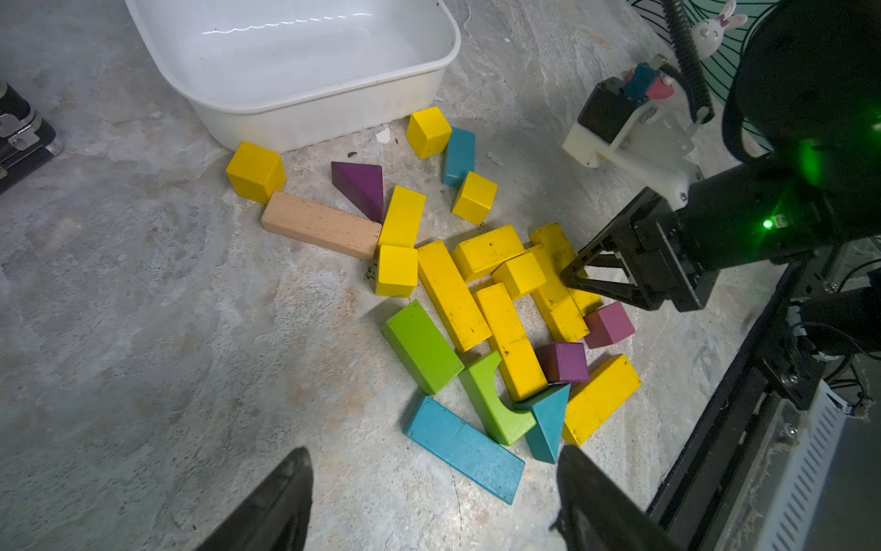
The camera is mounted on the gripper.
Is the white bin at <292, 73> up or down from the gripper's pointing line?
Up
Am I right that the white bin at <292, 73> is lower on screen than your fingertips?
No
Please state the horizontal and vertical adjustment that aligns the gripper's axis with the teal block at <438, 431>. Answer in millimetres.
3 millimetres right / 103 millimetres down
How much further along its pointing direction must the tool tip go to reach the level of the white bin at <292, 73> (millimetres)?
~291 millimetres
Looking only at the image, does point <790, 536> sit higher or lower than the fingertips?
Lower
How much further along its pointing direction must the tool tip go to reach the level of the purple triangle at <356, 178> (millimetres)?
~201 millimetres
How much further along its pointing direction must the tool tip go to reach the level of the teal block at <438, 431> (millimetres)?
~91 millimetres
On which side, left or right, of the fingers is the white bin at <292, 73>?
Left
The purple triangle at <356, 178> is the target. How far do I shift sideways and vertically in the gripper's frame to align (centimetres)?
6.5 centimetres left / 4.3 centimetres up
